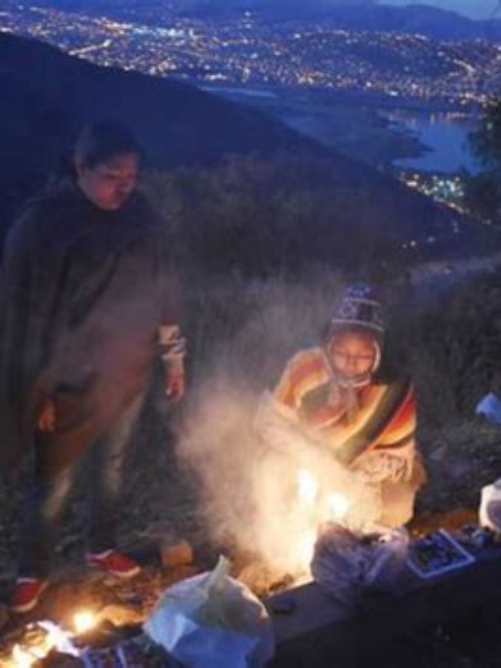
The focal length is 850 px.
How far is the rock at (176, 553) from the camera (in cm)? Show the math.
Edges: (158, 554), (194, 554)
Actual size ≈ 16.5 cm
Size in the image = 194 - 158 = 36 px
Distance = focal length * actual size / size in the image = 850 * 16.5 / 36 = 389.6 cm
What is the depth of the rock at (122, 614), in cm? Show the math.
Edges: (99, 613), (146, 617)
Actual size ≈ 19.6 cm
Size in the image = sqrt((146 - 99)^2 + (617 - 613)^2) = 47 px
Distance = focal length * actual size / size in the image = 850 * 19.6 / 47 = 354.5 cm
